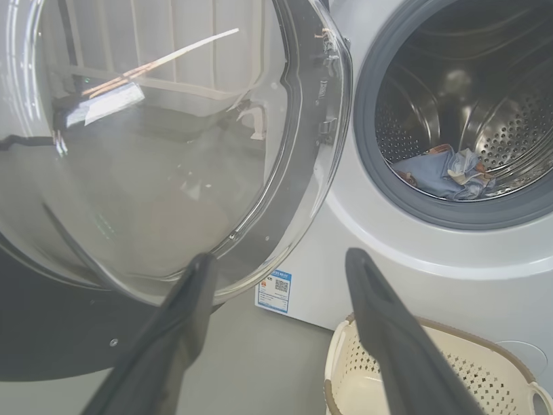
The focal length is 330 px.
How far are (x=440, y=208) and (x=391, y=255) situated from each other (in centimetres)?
10.9

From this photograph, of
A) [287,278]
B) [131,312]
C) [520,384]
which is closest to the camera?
[131,312]

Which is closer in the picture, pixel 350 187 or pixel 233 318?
pixel 350 187

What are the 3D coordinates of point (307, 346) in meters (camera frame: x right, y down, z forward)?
(0.064, 0.283, 0.657)

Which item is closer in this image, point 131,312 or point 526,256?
point 131,312

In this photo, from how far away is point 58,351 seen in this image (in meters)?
0.255

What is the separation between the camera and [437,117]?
0.744m

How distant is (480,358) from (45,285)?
23.98 inches

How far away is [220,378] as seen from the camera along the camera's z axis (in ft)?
1.924

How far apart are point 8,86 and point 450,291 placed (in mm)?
589

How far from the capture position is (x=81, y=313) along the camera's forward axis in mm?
260

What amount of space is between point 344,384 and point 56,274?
1.726 feet

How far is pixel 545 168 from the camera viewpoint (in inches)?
17.87

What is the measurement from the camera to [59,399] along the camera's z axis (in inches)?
21.11

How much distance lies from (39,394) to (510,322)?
2.609 feet

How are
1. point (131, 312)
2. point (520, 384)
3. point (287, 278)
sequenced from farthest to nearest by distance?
point (287, 278) → point (520, 384) → point (131, 312)

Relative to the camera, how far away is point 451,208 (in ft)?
1.635

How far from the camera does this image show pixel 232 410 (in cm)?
53.6

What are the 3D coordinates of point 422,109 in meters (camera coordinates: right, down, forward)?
(0.335, -0.224, 0.746)

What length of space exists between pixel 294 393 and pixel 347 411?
0.096 m

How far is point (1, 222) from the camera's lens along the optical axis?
0.191 meters

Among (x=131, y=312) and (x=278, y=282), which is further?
(x=278, y=282)

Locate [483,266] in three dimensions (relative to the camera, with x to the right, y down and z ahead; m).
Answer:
(0.332, 0.095, 0.504)
